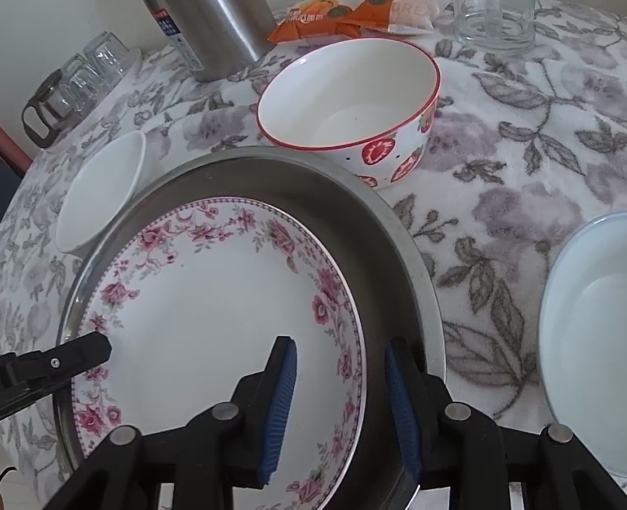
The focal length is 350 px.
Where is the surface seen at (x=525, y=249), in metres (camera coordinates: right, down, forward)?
(0.121, -0.003, 0.171)

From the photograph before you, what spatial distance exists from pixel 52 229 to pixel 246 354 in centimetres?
39.1

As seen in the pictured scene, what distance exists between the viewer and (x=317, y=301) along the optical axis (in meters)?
0.155

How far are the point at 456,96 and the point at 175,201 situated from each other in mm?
221

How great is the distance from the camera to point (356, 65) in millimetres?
227

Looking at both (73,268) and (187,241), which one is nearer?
(187,241)

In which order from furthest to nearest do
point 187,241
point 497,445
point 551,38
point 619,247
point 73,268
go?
point 73,268 → point 551,38 → point 187,241 → point 619,247 → point 497,445

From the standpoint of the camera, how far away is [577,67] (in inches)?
8.31

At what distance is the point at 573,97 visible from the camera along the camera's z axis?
0.200 meters

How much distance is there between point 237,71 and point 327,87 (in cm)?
18.9

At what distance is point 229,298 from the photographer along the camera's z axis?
18.5 centimetres

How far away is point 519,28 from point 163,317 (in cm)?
36.2

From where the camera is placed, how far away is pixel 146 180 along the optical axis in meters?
0.235

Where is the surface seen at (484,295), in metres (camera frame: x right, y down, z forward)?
(0.092, 0.022, 0.170)

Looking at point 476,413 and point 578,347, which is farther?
point 578,347

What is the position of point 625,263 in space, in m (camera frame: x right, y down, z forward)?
(0.150, 0.004, 0.117)

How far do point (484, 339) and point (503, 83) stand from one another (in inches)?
7.71

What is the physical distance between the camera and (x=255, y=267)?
18.1 cm

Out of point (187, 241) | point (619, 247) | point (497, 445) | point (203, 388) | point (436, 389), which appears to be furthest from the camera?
point (187, 241)

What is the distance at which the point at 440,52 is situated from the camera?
26.4 centimetres

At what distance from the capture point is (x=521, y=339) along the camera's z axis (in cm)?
15.2

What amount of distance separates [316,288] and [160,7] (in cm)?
36.5

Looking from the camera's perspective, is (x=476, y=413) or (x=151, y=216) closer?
(x=476, y=413)
